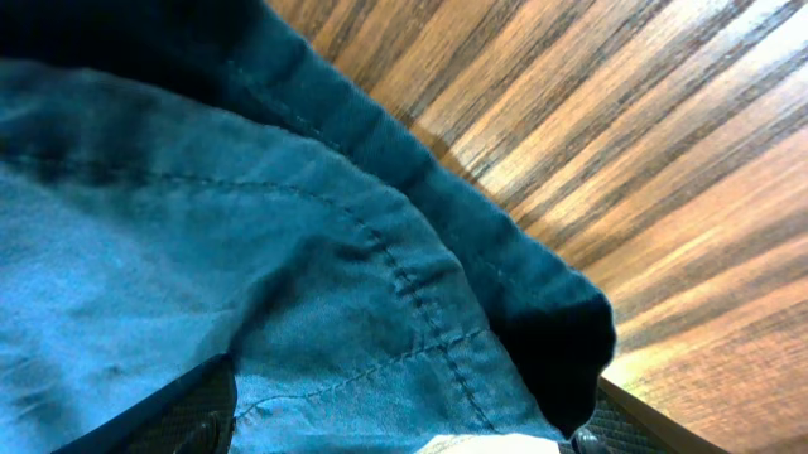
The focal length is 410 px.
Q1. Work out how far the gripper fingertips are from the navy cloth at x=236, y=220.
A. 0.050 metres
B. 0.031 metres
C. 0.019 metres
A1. A. 0.050 metres

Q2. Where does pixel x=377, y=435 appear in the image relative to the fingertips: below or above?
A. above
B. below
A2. B. below

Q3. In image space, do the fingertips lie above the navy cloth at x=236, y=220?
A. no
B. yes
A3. A. no

